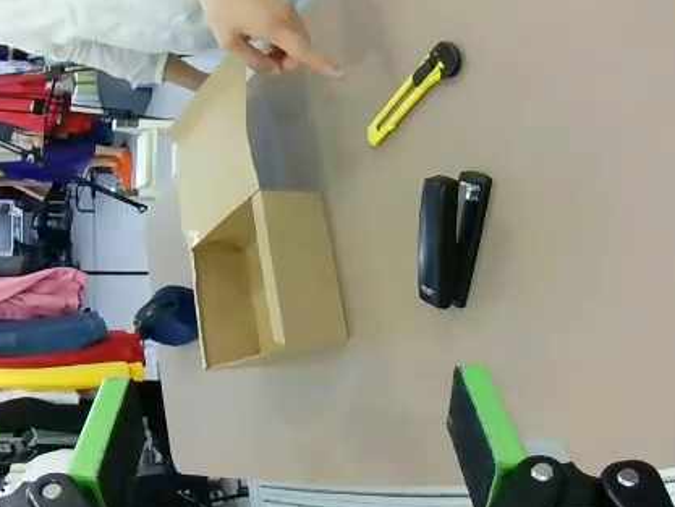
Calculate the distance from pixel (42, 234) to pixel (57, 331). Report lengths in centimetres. It comes to 541.0 centimetres.
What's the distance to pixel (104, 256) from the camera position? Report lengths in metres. Close to 5.396 metres.
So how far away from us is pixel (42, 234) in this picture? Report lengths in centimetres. It's 668.9 centimetres away.
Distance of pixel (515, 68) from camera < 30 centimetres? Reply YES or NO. NO
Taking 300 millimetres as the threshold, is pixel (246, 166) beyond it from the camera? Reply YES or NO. YES
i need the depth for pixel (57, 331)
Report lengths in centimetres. Pixel (57, 331) sits about 199.1 centimetres away.
